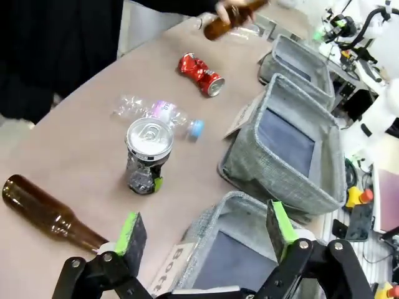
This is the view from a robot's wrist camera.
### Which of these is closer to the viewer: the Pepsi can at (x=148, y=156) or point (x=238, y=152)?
the Pepsi can at (x=148, y=156)

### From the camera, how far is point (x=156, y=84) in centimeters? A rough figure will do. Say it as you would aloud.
fifty centimetres

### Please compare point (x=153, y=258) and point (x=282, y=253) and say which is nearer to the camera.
point (x=282, y=253)

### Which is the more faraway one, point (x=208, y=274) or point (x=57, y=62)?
point (x=57, y=62)

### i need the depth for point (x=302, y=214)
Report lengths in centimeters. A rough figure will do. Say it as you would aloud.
thirty-eight centimetres

